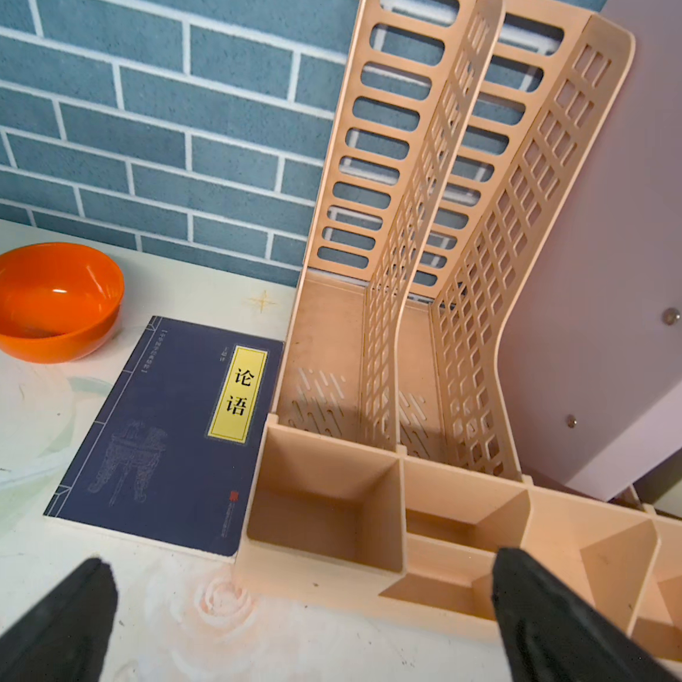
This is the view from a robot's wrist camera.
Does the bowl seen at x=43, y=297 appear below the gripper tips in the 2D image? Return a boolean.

false

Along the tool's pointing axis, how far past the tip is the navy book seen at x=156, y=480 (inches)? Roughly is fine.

6 in

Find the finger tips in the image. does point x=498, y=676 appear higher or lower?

lower

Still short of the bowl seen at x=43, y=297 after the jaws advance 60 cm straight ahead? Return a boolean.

false

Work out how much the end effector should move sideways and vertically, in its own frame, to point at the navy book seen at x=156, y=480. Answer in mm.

left by 102 mm, down by 126 mm

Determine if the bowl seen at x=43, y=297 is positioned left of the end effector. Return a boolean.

true

